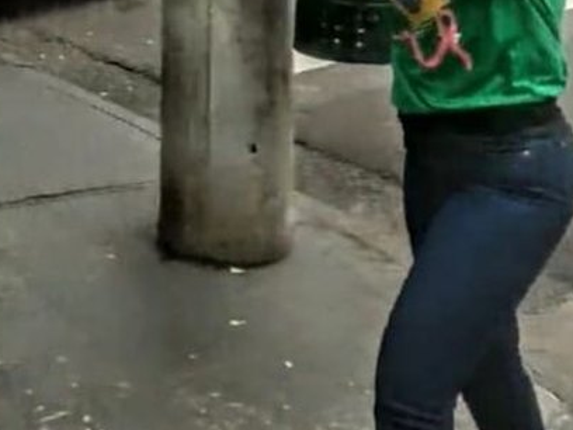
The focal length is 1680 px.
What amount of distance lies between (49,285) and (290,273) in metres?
0.70

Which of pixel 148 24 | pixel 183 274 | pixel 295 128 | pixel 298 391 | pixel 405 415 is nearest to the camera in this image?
pixel 405 415

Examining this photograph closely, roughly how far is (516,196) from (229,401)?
1.56 metres

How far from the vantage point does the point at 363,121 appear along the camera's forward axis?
695 cm

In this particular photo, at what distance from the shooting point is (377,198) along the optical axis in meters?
5.94

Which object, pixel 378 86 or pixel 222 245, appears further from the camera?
pixel 378 86

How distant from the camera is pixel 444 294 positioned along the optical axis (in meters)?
2.69

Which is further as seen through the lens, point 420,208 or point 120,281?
point 120,281

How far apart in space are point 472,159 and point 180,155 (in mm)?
2307

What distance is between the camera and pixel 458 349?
271cm

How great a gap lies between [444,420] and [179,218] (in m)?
2.30

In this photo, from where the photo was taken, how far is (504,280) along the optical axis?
2702 millimetres

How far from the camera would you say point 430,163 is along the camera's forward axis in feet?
9.13

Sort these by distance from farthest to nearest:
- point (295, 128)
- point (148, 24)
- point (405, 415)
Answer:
1. point (148, 24)
2. point (295, 128)
3. point (405, 415)

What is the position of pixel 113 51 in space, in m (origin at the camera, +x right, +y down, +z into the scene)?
(-0.82, -0.78, 7.92)

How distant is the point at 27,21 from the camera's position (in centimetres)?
820

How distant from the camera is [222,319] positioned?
4598mm

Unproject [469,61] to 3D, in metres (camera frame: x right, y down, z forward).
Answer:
(0.29, -0.25, 2.68)

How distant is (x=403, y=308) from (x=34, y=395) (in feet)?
5.47

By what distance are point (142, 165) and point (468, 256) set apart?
352 centimetres

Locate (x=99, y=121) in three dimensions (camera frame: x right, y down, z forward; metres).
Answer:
(-0.75, -0.38, 6.72)

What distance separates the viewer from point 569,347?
4.57m
